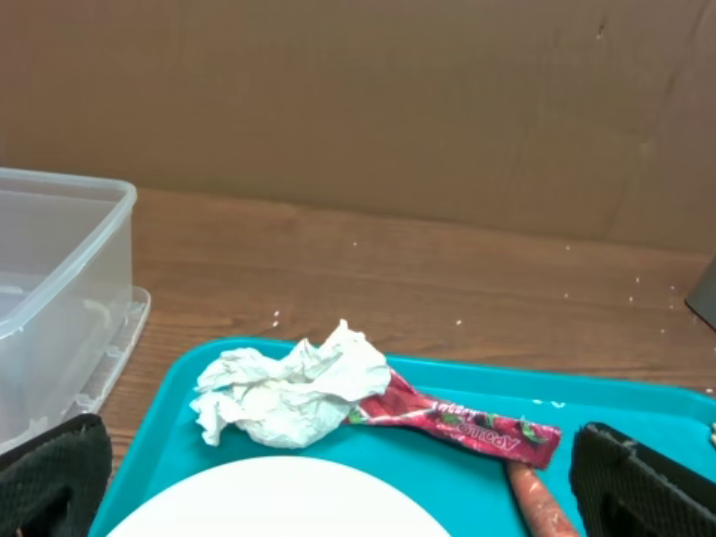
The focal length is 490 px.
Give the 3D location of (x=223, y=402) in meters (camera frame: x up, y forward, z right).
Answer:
(-0.076, 0.272, -0.077)

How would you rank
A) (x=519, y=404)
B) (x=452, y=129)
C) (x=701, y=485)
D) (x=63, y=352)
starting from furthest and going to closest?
(x=452, y=129) > (x=519, y=404) > (x=63, y=352) > (x=701, y=485)

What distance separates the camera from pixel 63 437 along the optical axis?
79mm

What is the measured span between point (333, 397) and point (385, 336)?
131mm

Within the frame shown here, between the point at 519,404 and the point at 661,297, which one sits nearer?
the point at 519,404

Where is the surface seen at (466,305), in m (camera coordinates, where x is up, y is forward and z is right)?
(-0.035, 0.462, 0.102)

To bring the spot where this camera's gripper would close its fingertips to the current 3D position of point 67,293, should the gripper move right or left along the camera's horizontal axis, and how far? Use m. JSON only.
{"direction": "left", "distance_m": 0.149}

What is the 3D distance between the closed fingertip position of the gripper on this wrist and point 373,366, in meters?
0.187

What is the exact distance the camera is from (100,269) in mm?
295

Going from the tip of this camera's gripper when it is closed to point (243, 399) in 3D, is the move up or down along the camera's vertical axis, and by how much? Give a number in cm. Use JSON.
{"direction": "down", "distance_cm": 4.1}

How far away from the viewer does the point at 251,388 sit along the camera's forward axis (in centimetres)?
28.0

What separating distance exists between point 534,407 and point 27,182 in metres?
0.399

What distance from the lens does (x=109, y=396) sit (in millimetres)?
308

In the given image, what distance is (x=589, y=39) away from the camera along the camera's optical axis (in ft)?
1.716

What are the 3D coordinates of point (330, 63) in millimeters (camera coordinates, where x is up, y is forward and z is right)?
(227, 536, -31)

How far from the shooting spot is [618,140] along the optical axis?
1.892 feet

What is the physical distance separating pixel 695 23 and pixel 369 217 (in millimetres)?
403

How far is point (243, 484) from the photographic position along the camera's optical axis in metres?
0.243

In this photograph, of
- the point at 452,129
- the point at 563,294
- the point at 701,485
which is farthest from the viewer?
the point at 452,129

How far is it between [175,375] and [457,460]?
18.6 centimetres

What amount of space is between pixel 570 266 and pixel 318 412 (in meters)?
0.404

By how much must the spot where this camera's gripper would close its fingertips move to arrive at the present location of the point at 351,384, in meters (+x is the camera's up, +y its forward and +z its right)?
(-0.032, 0.181, 0.000)

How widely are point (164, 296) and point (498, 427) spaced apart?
0.287 metres

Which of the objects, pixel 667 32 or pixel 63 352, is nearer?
pixel 63 352

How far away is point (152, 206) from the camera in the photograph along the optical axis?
55.4cm

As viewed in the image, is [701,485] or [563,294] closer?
[701,485]

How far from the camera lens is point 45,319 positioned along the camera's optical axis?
231 mm
